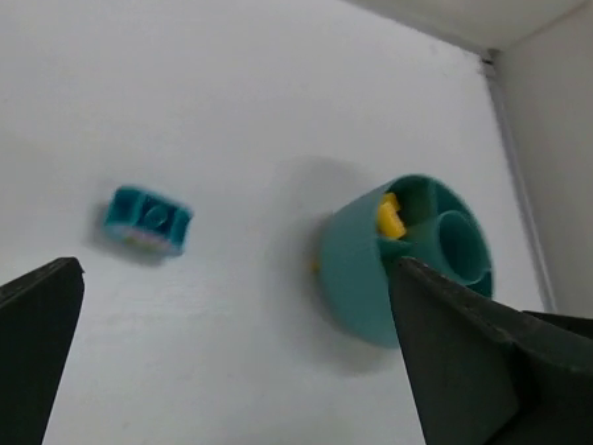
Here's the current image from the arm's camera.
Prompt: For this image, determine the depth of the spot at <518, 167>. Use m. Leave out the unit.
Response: 0.789

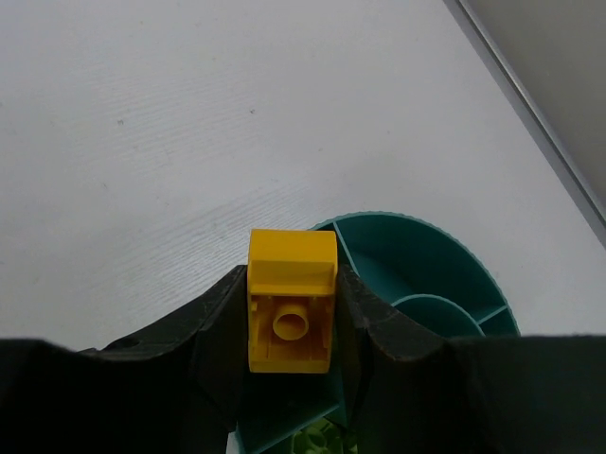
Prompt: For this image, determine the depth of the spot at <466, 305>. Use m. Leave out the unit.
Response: 0.205

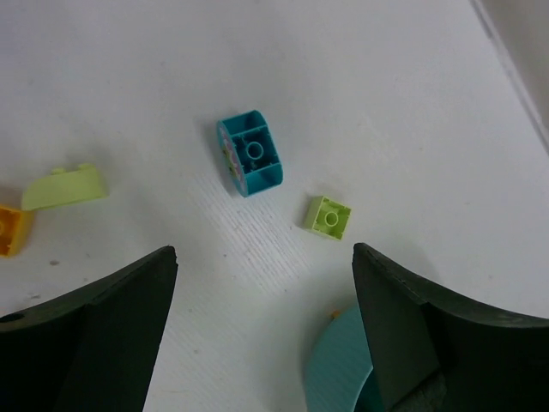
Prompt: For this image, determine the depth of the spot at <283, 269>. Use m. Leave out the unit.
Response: 0.305

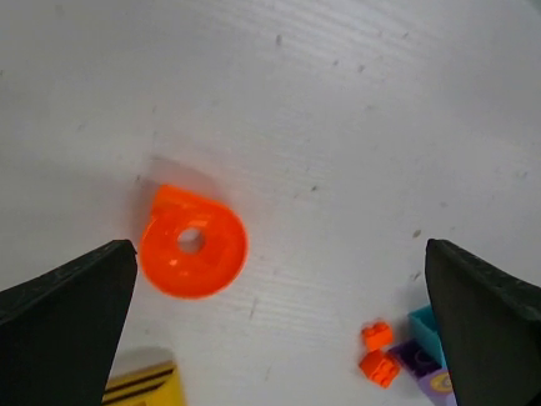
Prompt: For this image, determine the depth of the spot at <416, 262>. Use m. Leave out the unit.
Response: 0.277

